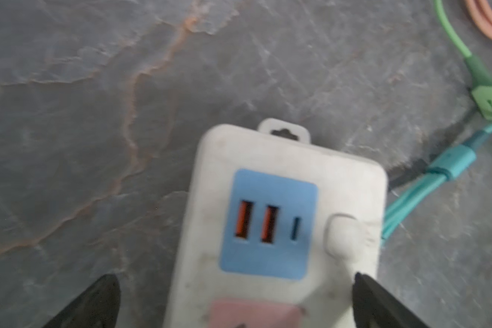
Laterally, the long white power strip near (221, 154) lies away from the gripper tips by 0.4 cm left.
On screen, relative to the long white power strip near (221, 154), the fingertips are lower.
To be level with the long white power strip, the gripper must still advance 1.9 cm.
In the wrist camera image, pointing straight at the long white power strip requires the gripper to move up.
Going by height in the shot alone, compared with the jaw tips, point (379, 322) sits lower.
